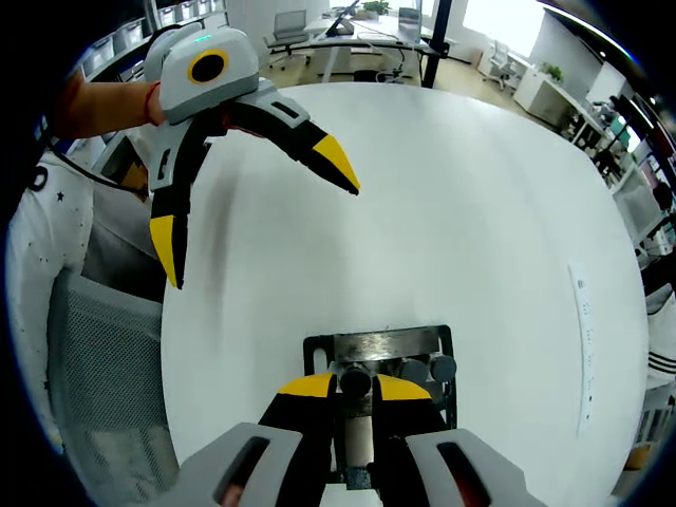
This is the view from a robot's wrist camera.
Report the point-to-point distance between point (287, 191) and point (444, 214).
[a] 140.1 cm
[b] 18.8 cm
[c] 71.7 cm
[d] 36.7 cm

[b]

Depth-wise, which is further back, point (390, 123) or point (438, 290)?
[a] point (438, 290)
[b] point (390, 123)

[b]

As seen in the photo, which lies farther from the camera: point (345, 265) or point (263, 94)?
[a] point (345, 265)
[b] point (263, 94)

[a]

